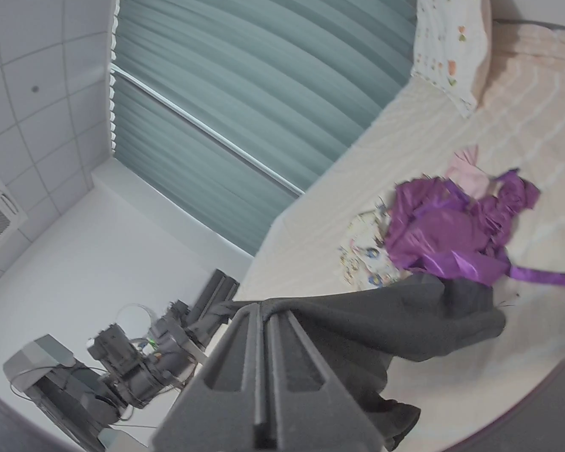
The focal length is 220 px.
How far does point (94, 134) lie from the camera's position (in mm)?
2108

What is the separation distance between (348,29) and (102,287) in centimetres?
374.8

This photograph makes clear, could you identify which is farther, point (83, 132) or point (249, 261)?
point (249, 261)

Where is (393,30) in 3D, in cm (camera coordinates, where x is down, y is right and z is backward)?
(-117.0, 74.1, -97.6)

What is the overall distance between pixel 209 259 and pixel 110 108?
248.1 cm

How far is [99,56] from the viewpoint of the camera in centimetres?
139.3

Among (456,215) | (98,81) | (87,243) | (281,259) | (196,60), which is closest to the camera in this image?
(456,215)

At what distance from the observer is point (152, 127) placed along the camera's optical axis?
6.968 feet

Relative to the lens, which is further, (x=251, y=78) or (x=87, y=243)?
(x=87, y=243)

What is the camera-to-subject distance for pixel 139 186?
112.10 inches

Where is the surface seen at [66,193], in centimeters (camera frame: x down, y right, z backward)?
(-34.9, -303.1, -222.1)

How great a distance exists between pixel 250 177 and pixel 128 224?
2.047 meters

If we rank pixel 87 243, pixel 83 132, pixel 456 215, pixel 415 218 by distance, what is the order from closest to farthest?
pixel 456 215, pixel 415 218, pixel 83 132, pixel 87 243

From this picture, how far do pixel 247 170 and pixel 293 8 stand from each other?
1.502 meters

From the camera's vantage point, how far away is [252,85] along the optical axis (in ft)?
4.944

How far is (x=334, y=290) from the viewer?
651 mm

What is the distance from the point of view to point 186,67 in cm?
149.7

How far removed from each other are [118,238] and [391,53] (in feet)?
12.040

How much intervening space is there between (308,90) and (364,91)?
0.404 m

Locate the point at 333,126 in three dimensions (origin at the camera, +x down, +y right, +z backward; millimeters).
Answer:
(-753, 410, -1584)

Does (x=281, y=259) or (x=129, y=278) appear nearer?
(x=281, y=259)

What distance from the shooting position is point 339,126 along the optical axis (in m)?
1.571

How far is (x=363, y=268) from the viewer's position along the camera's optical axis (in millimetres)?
496
